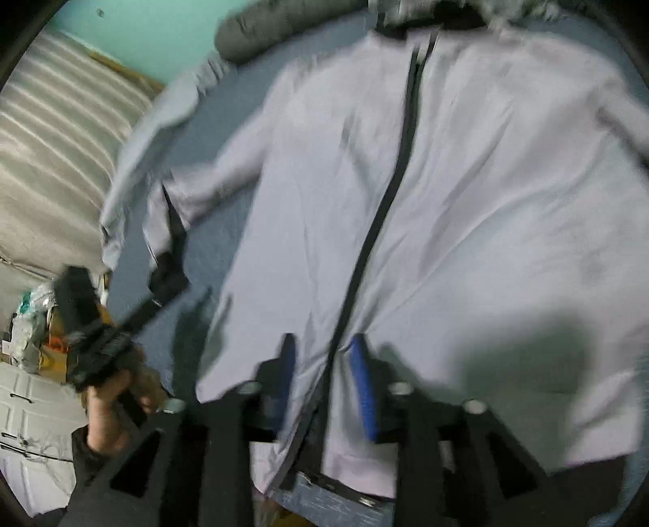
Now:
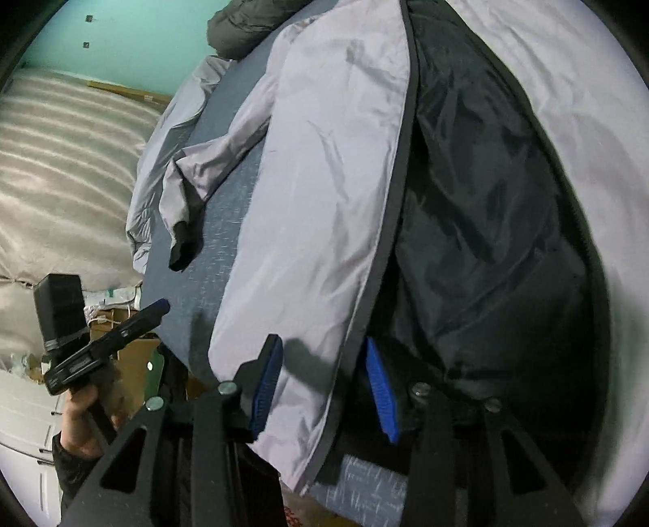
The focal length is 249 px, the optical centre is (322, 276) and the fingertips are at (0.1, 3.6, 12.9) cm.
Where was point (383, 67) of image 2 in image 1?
[373, 154]
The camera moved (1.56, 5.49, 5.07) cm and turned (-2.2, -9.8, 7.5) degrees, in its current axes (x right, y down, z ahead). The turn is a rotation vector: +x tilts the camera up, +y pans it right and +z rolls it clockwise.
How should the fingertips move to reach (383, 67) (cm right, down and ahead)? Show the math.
Same point in image 1: (373, 154)
Lens distortion: too large to triangulate
Depth by eye ~ 14.5 cm
Right of the camera ~ 5.0 cm
Down from the camera ~ -17.2 cm
From the fingertips = (right, down, depth) - fingertips = (5.0, -17.2, 14.5) - (0.1, 3.6, 12.9) = (4.9, -20.8, 1.6) cm
Between the fingers? no
